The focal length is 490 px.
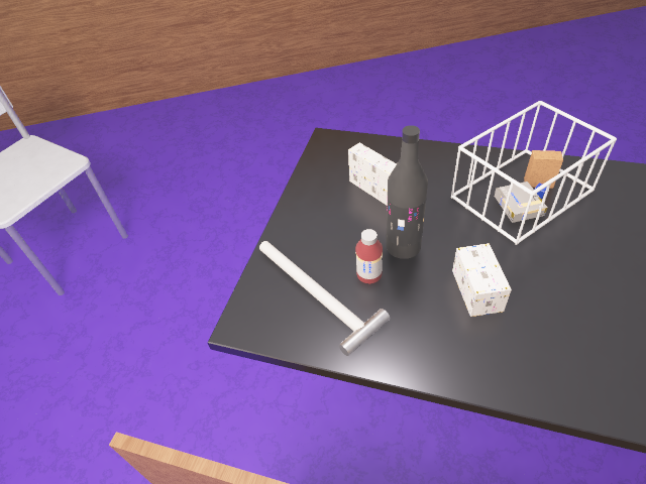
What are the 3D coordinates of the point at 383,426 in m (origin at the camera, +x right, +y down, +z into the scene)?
(0.203, 0.624, 1.666)

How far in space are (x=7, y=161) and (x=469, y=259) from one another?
6.554ft

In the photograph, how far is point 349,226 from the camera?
3.688 ft

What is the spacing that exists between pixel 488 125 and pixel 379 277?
6.671 feet

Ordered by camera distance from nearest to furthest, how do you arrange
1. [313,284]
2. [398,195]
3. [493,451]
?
1. [398,195]
2. [313,284]
3. [493,451]

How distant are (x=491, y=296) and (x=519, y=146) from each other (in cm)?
193.8

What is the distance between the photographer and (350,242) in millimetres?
1091

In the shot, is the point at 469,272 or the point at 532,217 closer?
the point at 469,272

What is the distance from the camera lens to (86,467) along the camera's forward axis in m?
1.650

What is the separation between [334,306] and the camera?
95.2 cm

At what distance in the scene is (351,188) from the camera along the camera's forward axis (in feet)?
3.971

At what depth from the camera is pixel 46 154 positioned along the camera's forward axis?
208.0cm

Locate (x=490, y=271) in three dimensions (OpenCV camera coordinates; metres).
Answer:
(0.312, 0.056, 0.918)

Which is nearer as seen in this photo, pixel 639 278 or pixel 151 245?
pixel 639 278

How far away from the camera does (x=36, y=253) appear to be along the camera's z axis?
2339 millimetres

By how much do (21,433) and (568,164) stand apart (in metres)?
1.962

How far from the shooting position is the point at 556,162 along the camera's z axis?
1.101 m

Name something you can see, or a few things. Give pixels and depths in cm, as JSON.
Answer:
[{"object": "bottle", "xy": [368, 257], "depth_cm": 95.0}, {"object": "hammer", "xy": [330, 303], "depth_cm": 95.7}, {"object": "box", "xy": [480, 279], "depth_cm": 90.7}]
